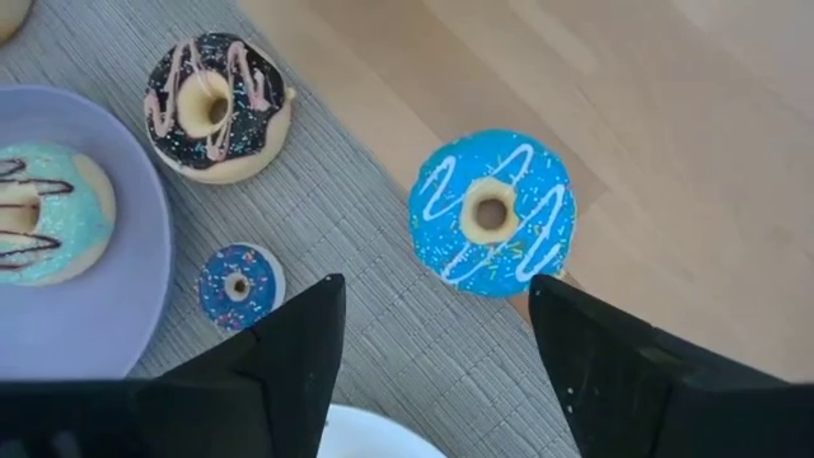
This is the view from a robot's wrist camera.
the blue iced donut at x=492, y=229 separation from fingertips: 0.10 meters
